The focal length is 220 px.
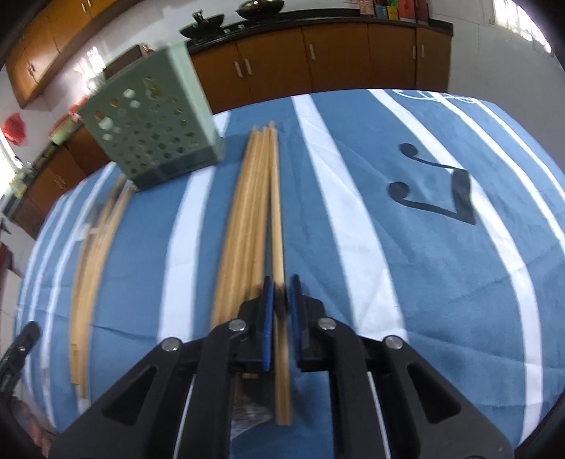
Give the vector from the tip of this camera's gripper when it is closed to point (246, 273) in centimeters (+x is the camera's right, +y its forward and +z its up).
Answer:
(-2.4, 0.6, 0.9)

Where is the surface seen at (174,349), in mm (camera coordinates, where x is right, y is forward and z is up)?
(-38, 61, -42)

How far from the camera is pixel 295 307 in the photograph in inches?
3.62

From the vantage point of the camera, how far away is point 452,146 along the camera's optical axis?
17.8cm

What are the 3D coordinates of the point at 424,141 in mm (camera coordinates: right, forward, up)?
(158, 188, 98)

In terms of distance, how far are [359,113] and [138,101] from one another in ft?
0.834

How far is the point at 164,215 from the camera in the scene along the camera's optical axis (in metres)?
0.194

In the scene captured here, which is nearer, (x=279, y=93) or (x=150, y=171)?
(x=150, y=171)

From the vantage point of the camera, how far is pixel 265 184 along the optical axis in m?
0.181

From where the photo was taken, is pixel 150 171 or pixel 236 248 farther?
pixel 150 171

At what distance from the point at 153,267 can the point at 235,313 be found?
0.092 metres

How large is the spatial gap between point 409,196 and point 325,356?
14.0 centimetres

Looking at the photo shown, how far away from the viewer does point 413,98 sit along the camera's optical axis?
258mm

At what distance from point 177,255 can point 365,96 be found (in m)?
0.331

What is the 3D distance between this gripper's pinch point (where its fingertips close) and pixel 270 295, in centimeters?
2.6

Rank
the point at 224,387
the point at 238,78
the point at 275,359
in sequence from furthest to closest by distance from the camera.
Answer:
the point at 238,78 > the point at 275,359 > the point at 224,387

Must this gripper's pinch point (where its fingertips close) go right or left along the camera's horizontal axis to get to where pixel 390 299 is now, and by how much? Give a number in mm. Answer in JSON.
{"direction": "right", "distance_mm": 63}

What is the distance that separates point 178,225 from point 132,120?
12.1 centimetres

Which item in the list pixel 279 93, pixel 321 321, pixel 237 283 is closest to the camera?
pixel 321 321

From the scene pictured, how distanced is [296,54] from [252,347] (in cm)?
135.6

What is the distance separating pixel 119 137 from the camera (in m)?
0.168

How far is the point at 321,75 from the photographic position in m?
1.056

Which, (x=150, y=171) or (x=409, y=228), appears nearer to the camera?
(x=409, y=228)

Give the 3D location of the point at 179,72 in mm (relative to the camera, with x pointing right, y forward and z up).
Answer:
(-88, 135, 137)

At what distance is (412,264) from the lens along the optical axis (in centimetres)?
11.9

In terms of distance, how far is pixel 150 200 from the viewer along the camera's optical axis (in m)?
0.216

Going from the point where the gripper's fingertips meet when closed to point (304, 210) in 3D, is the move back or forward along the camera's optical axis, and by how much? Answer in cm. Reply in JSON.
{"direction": "forward", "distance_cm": 3.2}
